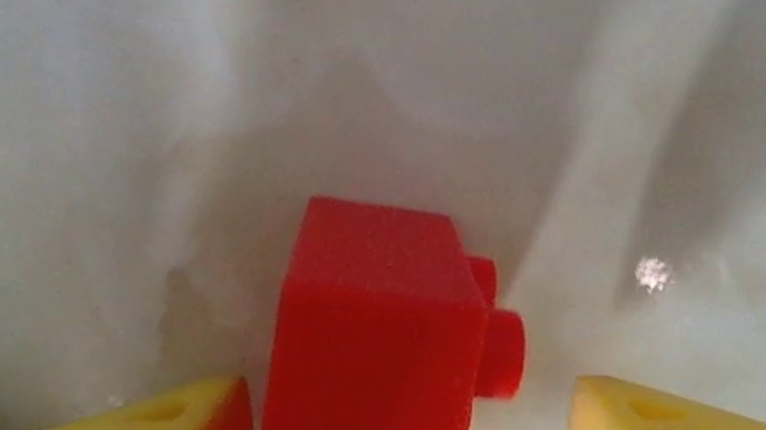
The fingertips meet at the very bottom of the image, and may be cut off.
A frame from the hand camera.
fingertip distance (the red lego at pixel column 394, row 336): 3.3 cm.
